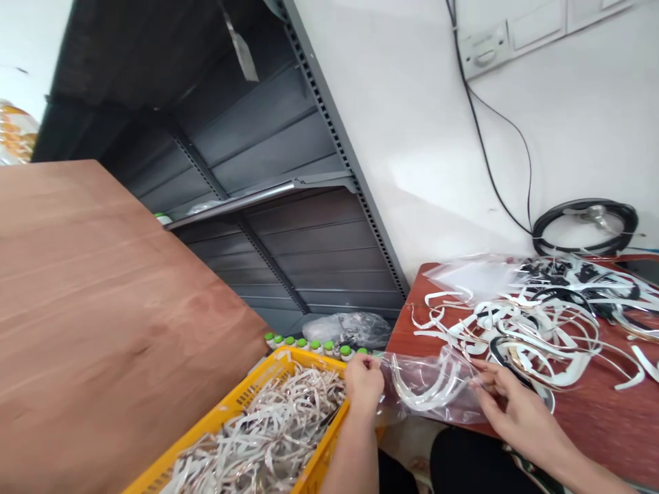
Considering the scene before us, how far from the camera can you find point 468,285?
0.579 m

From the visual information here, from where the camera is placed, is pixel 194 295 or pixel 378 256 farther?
pixel 194 295

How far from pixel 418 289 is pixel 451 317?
0.560 ft

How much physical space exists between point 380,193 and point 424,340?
0.603 metres

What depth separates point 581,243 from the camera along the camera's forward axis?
21.04 inches

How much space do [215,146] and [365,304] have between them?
1157mm

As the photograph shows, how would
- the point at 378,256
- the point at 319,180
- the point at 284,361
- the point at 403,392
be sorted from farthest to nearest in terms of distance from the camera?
the point at 284,361 > the point at 378,256 > the point at 319,180 > the point at 403,392

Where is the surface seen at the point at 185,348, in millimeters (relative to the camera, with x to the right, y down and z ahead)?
(-578, 548, 956)

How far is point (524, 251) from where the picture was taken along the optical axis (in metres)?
0.619

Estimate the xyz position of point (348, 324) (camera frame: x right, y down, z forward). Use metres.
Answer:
(0.099, 0.522, 1.093)

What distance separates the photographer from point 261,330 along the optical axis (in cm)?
118.1

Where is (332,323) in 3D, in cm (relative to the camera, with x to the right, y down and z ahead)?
(1.8, 54.1, 116.7)

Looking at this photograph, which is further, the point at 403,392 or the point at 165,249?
the point at 165,249

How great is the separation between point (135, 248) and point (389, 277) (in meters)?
0.953

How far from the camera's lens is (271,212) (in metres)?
1.082

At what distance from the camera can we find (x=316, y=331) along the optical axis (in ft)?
3.654

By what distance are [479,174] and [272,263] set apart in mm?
1114

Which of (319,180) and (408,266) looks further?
(408,266)

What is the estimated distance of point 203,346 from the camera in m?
1.004

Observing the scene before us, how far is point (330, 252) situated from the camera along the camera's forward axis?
102.6cm

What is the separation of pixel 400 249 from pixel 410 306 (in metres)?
0.336

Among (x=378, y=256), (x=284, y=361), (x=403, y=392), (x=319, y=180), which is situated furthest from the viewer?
(x=284, y=361)

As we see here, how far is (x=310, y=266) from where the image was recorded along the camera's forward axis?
118.2 centimetres
